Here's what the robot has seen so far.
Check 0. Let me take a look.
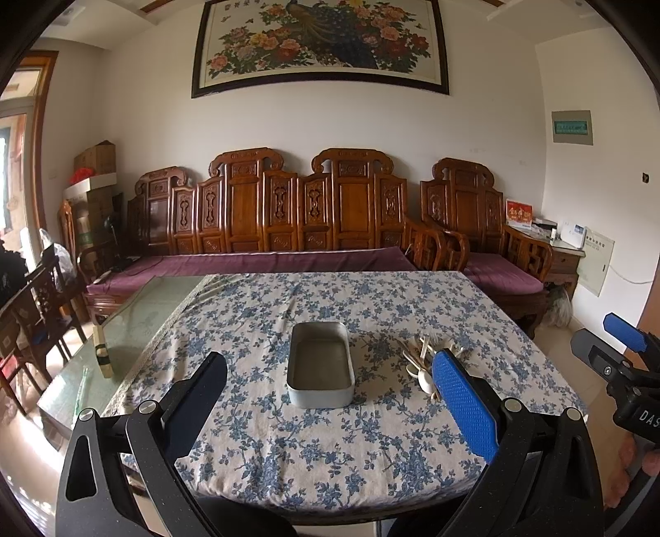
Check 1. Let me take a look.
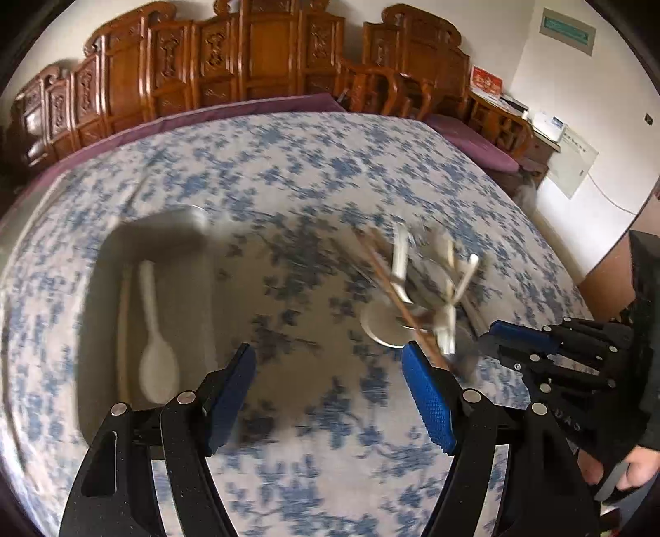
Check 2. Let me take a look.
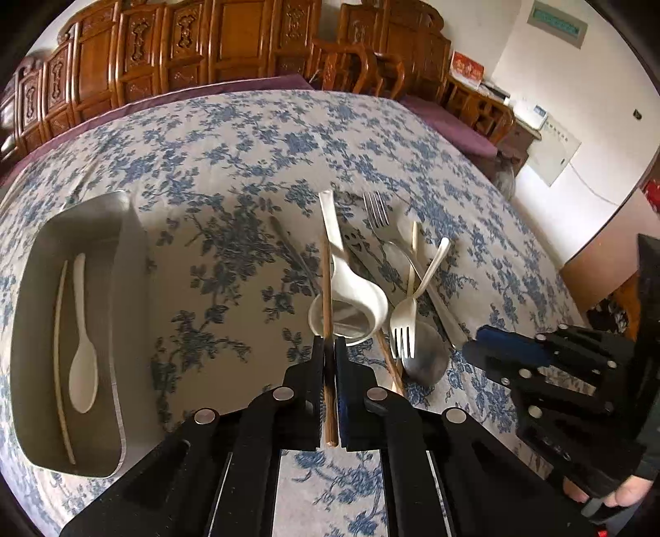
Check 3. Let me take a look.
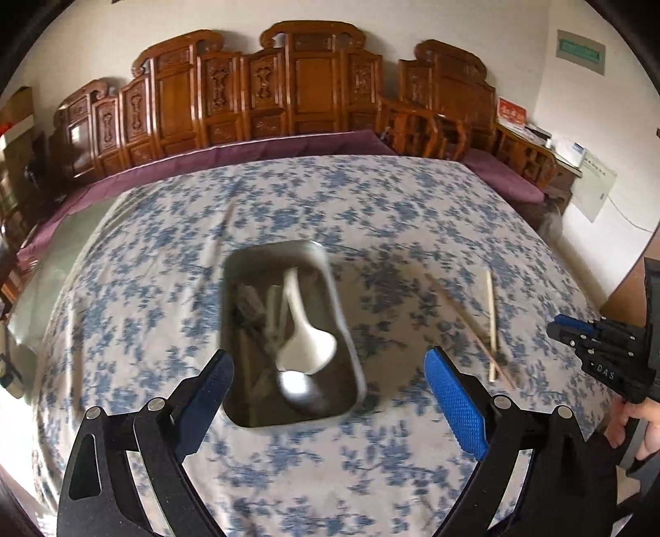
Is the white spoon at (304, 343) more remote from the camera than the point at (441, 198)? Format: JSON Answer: {"answer": false}
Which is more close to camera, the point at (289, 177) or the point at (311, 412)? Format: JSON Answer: {"answer": "point at (311, 412)"}
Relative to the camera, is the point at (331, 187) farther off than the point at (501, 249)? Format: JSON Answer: {"answer": true}
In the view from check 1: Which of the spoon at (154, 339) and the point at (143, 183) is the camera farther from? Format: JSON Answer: {"answer": "point at (143, 183)"}
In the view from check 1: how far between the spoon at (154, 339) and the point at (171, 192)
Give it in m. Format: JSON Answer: {"answer_m": 0.227}
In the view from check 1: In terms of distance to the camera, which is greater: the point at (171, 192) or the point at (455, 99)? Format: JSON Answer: {"answer": "point at (455, 99)"}
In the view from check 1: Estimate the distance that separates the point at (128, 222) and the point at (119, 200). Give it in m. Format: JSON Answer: {"answer_m": 0.178}
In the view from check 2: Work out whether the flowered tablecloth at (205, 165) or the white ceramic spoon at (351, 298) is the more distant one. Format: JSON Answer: {"answer": "flowered tablecloth"}
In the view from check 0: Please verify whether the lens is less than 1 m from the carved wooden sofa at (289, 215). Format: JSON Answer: {"answer": false}
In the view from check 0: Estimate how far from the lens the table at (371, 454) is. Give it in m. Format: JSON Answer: {"answer_m": 0.334}
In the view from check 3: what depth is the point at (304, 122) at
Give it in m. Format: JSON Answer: {"answer_m": 1.081}
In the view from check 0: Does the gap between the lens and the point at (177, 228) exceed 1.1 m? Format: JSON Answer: {"answer": true}
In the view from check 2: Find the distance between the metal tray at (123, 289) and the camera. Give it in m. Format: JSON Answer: {"answer_m": 0.120}
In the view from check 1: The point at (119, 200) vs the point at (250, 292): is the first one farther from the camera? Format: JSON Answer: {"answer": true}
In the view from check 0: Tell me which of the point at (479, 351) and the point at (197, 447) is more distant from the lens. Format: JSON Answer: {"answer": "point at (479, 351)"}
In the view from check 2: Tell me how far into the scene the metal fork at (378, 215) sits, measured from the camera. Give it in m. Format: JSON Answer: {"answer_m": 0.262}
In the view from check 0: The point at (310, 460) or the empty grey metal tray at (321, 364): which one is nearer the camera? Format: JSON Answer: {"answer": "point at (310, 460)"}
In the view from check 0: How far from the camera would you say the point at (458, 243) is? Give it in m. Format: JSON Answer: {"answer_m": 1.174}
